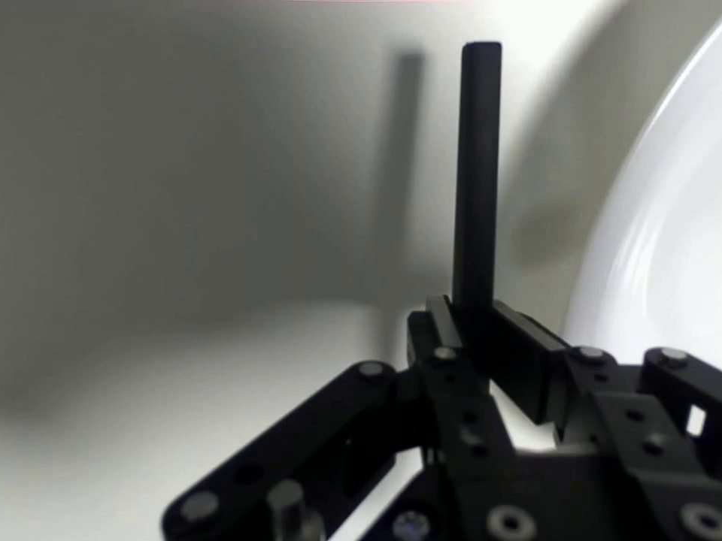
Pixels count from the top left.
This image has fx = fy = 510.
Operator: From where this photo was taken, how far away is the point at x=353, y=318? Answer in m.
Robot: 0.191 metres.
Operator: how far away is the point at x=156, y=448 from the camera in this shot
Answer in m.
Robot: 0.208 metres.
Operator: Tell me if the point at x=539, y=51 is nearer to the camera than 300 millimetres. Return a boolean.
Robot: True
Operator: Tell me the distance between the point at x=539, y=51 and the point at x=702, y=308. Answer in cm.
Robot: 12.0 centimetres.
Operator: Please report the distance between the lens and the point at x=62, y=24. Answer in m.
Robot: 0.148 metres.
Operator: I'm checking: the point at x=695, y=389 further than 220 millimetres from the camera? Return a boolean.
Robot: False
